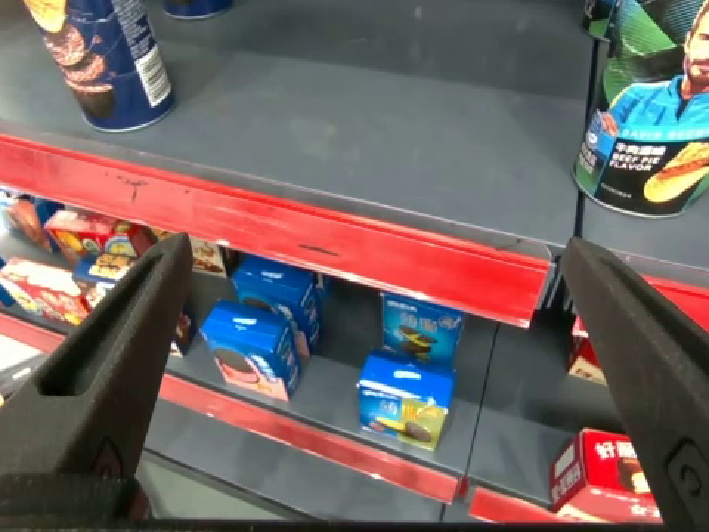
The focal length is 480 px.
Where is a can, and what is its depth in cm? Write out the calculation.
Location: (93, 30)
Opposite edges: (63, 74), (150, 31)
Apparent size = √((150 - 63)² + (74 - 31)²) = 97 px
Physical size ≈ 6.1 cm
Depth = focal length × physical size / apparent size = 480 × 6.1 / 97 = 30.2 cm
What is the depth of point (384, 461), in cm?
57.2
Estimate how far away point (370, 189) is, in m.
0.28
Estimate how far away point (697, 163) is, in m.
0.22
